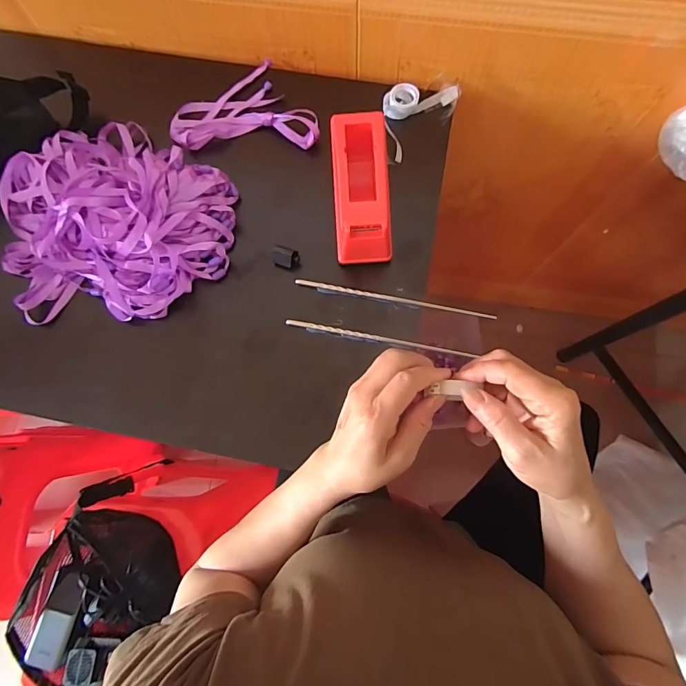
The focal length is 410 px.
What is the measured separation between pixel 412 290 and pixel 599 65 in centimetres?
37.1

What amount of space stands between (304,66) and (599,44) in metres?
0.364

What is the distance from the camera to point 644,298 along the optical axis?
1.027m

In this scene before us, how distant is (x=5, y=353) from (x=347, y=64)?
557 mm

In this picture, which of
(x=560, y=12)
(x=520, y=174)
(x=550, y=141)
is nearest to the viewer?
(x=560, y=12)

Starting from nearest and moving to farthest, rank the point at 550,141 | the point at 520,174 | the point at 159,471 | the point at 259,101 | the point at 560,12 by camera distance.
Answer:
the point at 560,12 < the point at 259,101 < the point at 550,141 < the point at 520,174 < the point at 159,471

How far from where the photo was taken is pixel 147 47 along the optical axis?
0.575m

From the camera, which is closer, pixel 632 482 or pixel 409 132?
pixel 409 132

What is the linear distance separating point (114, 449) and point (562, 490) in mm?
1070

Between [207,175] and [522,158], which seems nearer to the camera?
[207,175]

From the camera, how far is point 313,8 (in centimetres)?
48.6

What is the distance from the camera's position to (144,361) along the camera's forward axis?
46.0cm

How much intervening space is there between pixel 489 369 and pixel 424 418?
63mm

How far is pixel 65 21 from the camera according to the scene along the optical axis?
55.6 cm

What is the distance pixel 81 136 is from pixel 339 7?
353mm

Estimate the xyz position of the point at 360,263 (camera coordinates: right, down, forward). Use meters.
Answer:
(0.021, -0.093, 0.475)

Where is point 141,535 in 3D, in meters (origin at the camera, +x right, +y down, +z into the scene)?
(-0.315, 0.302, 0.635)

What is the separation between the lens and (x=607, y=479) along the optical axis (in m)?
1.112

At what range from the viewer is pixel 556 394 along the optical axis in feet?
0.949

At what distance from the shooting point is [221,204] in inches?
18.61

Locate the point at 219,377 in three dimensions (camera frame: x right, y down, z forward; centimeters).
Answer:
(-13.8, 3.8, 45.0)

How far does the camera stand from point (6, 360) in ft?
1.531

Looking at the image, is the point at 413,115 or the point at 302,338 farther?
the point at 413,115
